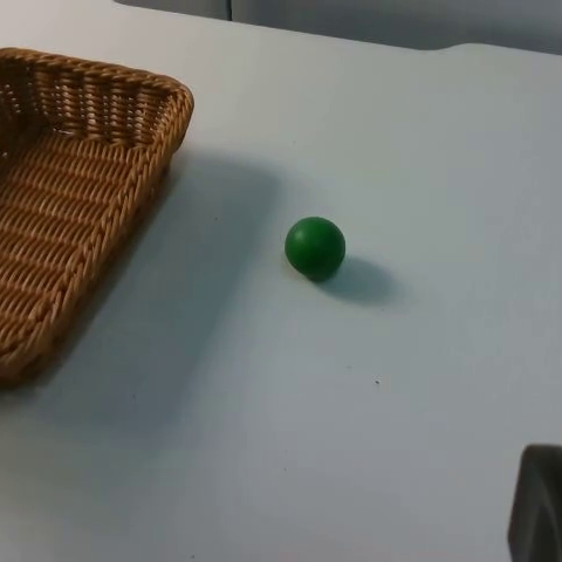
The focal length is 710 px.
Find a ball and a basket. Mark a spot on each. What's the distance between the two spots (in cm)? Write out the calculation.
Ball: at (313, 248), depth ≈ 48.6 cm
Basket: at (143, 163), depth ≈ 51.5 cm
Offset in the image plane ≈ 13.7 cm
Depth offset = 51.5 - 48.6 = 2.9 cm
Straight-line distance = sqrt(offset in the image plane^2 + depth offset^2) = sqrt(13.7^2 + 2.9^2) = 14.0 cm
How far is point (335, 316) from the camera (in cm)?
49.1
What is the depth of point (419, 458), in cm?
42.0
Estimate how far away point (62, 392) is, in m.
0.449
